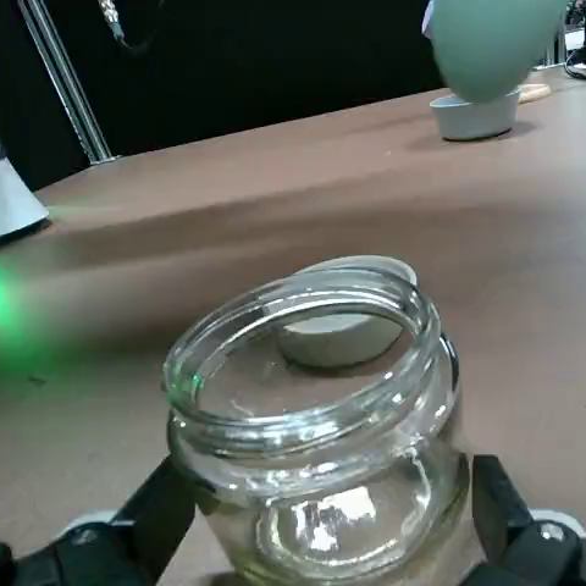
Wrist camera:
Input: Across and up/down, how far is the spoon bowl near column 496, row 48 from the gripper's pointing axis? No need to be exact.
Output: 11 cm right and 22 cm up
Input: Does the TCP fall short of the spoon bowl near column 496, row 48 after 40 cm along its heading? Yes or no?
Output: No
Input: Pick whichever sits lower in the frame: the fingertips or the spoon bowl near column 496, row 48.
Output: The fingertips
